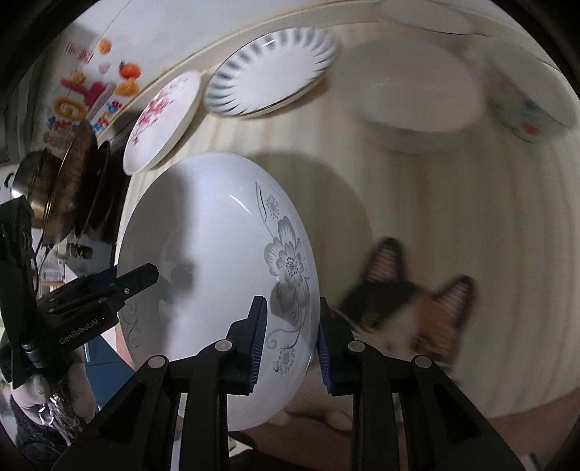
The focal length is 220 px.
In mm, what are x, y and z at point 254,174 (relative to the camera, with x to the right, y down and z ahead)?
(-19, -38, 113)

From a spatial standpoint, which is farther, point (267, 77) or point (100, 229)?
point (100, 229)

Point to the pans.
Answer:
(69, 185)

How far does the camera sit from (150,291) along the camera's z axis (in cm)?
16.2

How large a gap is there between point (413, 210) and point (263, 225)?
110 millimetres

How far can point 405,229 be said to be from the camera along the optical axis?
0.493 ft

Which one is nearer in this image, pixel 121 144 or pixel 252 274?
pixel 252 274

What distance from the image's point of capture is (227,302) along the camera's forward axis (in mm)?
146

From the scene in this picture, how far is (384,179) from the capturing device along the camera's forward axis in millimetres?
162

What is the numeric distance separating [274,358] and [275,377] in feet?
0.040

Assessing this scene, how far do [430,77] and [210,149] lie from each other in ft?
0.881

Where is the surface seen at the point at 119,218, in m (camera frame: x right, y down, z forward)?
(-0.326, -0.053, 0.333)

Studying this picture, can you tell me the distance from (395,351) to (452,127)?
194 mm

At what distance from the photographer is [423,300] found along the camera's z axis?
0.138 m

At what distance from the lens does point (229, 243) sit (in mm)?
144

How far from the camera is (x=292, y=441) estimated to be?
0.158 metres

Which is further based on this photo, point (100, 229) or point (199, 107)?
point (100, 229)

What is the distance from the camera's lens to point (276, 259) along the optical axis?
0.416 ft
